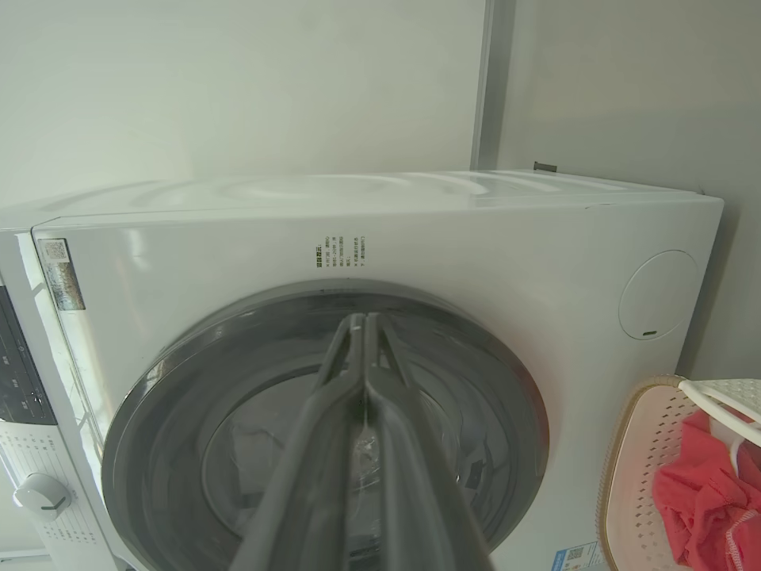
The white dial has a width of 5.6 cm.
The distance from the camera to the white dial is 43.5 cm.
